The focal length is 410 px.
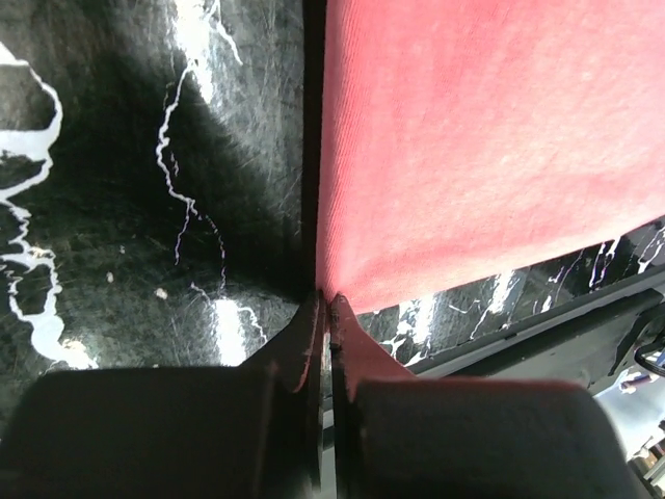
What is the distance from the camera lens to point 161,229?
11.0 centimetres

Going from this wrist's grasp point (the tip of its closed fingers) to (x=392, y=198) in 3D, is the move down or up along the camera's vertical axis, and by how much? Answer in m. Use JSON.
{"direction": "up", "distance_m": 0.038}

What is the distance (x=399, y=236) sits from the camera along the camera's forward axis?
15.1 centimetres

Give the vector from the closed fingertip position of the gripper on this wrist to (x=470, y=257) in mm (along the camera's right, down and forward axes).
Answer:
(62, -18, 30)

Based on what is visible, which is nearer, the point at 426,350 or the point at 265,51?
the point at 265,51

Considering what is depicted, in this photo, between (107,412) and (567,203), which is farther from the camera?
(567,203)

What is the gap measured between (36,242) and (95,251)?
1.3 cm

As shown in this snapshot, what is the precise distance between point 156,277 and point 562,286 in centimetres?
23.1

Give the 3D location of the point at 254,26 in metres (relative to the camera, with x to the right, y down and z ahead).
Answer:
(-0.019, -0.054, 0.095)

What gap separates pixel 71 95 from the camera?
0.086m

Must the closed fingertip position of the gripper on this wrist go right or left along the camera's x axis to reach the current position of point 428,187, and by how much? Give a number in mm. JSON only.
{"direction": "right", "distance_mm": 36}

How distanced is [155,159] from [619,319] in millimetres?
361

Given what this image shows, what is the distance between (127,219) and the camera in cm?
10.5

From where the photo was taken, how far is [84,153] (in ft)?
0.303

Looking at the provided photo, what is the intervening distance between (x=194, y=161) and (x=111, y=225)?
0.088ft

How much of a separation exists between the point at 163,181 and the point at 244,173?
21 mm

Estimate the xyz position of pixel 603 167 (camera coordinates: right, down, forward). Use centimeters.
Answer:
(12.5, -4.0, 18.7)

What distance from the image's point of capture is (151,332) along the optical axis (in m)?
0.126

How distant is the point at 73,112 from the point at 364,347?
8.3 cm

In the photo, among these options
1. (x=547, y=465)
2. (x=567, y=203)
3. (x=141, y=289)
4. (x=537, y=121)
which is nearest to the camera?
(x=547, y=465)

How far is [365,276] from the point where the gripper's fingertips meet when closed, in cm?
1.8

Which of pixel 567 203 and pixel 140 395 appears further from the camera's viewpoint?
pixel 567 203

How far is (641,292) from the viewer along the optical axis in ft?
1.105

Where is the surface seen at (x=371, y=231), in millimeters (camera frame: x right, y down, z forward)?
(13, -8, 143)

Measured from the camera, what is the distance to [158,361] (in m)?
0.133

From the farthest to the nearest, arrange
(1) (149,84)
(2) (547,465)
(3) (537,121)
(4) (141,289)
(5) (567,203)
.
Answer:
(5) (567,203) → (3) (537,121) → (4) (141,289) → (1) (149,84) → (2) (547,465)

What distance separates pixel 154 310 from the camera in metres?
0.122
